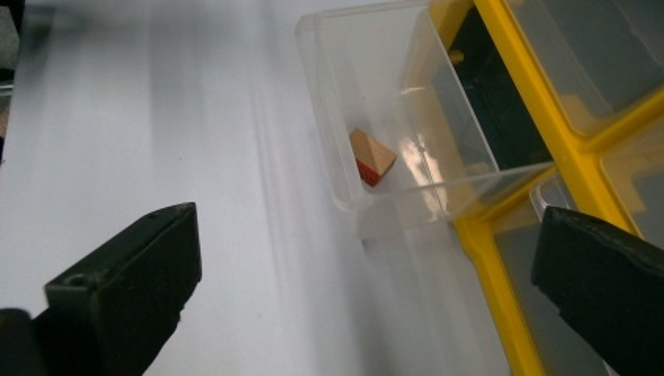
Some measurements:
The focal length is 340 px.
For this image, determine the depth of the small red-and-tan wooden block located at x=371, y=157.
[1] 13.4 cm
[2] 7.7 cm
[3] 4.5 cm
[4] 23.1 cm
[4]
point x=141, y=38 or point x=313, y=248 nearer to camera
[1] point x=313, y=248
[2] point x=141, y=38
[1]
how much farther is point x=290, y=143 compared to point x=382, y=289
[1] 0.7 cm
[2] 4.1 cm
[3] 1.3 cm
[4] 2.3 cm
[2]
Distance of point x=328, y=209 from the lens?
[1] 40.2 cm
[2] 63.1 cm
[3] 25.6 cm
[3]
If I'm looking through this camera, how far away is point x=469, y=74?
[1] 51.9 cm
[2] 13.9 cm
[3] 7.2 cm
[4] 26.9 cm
[4]
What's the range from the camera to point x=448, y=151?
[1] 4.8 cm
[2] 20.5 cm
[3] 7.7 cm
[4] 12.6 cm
[2]
